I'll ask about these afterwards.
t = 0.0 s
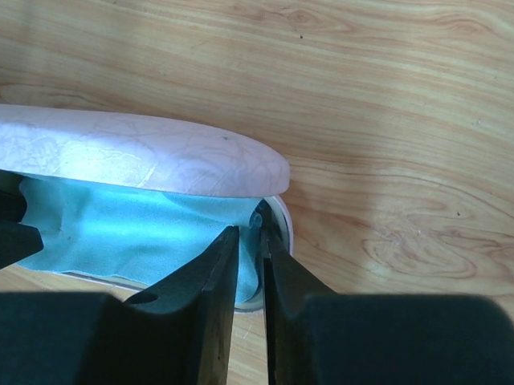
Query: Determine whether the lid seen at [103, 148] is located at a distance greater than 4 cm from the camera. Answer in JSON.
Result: {"result": true}
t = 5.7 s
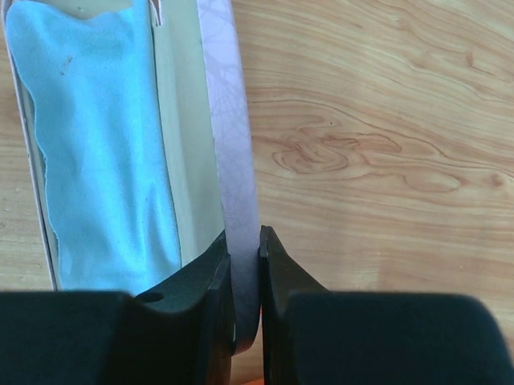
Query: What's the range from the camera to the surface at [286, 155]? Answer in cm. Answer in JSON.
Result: {"result_cm": 19.4}
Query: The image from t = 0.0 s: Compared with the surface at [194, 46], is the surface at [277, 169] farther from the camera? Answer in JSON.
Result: {"result": false}
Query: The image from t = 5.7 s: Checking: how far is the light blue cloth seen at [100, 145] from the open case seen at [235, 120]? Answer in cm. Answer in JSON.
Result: {"result_cm": 8.7}
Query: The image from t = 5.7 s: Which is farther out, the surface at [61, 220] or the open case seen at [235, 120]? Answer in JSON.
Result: {"result": "surface at [61, 220]"}
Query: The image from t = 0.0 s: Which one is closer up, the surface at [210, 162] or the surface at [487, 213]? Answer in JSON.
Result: {"result": "surface at [210, 162]"}
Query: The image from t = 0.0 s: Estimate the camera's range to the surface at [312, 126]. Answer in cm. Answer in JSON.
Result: {"result_cm": 14.9}
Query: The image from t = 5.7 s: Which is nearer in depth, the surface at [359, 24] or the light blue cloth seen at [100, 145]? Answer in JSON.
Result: {"result": "light blue cloth seen at [100, 145]"}
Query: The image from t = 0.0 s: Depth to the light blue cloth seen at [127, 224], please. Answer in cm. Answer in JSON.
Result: {"result_cm": 16.6}
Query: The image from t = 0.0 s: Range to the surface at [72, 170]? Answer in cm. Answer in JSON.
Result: {"result_cm": 9.6}
